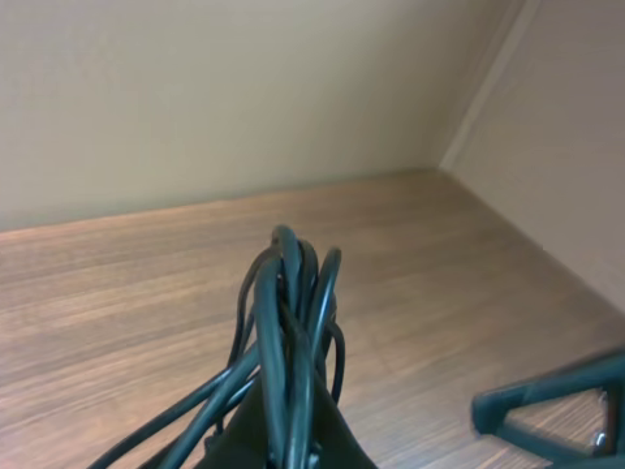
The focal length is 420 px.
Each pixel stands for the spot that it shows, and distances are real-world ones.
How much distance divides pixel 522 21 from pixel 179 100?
66.6 cm

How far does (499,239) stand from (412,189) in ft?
0.646

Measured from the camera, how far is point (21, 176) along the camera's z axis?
0.521 meters

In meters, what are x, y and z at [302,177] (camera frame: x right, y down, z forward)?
(-0.019, -0.107, 0.798)

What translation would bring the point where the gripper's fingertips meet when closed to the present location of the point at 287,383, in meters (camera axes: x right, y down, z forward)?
(0.001, -0.007, -0.018)

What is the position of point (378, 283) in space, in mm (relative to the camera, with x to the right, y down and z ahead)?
(100, 75, 652)

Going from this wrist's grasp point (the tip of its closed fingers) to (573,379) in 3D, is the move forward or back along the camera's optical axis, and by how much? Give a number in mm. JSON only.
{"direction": "forward", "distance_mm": 99}

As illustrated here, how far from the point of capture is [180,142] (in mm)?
613

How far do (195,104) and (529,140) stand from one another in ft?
2.107

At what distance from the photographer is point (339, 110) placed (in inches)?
28.99

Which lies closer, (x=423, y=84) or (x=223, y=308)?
(x=223, y=308)

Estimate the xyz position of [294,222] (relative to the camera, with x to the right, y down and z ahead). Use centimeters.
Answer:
(-3.1, -2.1, 71.3)

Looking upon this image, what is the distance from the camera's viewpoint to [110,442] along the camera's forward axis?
386mm

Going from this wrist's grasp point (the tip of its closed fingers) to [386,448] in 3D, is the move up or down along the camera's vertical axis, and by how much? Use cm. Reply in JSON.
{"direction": "down", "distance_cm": 19.6}

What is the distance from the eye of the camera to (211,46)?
54.7 cm

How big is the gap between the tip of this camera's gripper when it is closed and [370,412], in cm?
42.8

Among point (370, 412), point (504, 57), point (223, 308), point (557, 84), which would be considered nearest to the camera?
point (370, 412)

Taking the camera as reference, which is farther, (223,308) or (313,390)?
(223,308)

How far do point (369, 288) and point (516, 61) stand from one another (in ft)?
1.836

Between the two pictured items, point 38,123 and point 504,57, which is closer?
point 38,123

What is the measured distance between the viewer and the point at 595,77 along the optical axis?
0.735 meters

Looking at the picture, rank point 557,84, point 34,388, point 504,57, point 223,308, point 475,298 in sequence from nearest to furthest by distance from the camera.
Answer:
point 34,388
point 223,308
point 475,298
point 557,84
point 504,57

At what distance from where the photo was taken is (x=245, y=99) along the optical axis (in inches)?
24.59

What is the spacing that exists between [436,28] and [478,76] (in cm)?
19.5

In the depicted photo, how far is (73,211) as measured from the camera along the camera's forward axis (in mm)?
590

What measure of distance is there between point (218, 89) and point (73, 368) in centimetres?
39.9

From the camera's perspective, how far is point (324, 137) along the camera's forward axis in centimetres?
76.3
